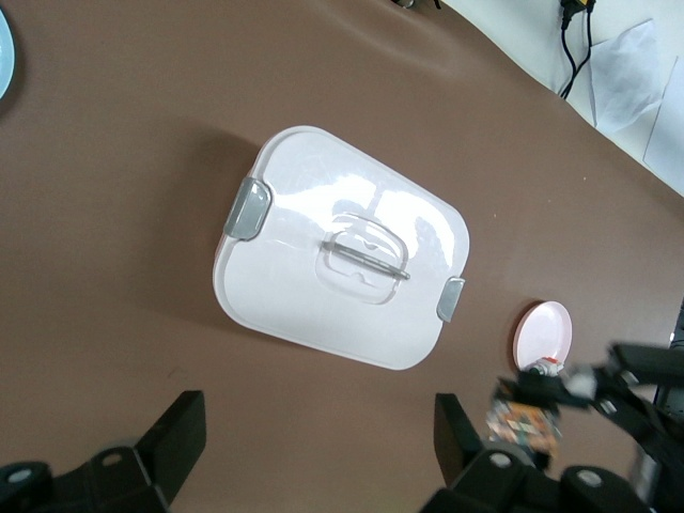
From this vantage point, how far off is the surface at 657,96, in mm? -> 1014 mm
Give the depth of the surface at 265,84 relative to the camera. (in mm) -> 578 mm
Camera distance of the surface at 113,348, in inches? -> 21.0 in
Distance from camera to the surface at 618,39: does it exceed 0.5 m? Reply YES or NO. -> YES
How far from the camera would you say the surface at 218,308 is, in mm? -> 589 mm
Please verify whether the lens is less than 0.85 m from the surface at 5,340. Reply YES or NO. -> YES
